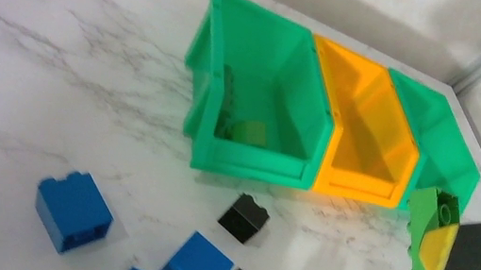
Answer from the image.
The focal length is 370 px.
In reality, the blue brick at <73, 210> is 0.039 metres wide.
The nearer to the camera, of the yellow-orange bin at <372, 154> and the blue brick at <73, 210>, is the blue brick.
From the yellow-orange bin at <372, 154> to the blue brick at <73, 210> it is 0.336 metres.
